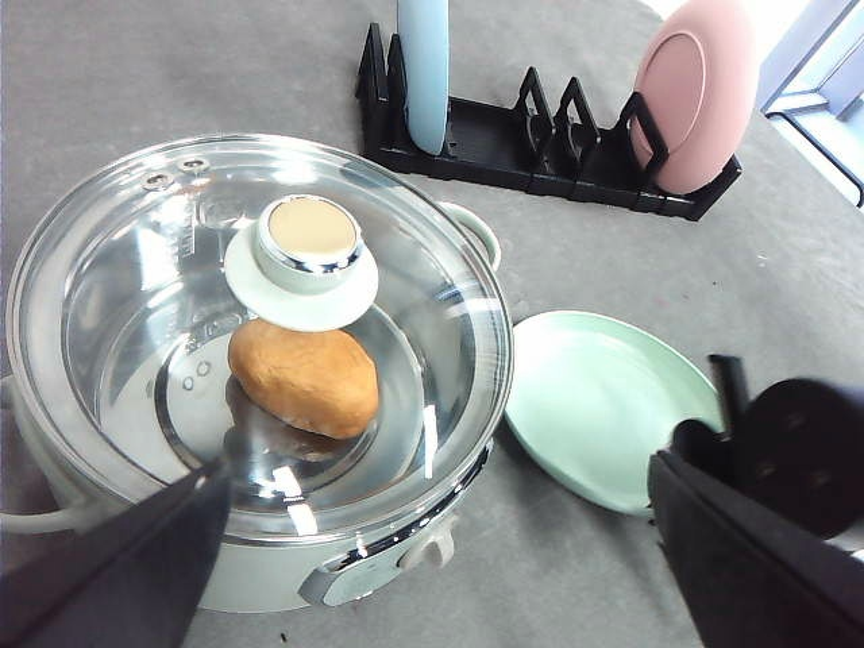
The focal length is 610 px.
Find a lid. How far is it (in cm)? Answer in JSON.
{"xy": [124, 313], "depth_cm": 35.2}
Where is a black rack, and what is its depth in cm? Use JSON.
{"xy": [529, 149], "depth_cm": 66.4}
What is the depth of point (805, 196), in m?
0.862
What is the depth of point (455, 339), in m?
0.390
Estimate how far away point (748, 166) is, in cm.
86.1
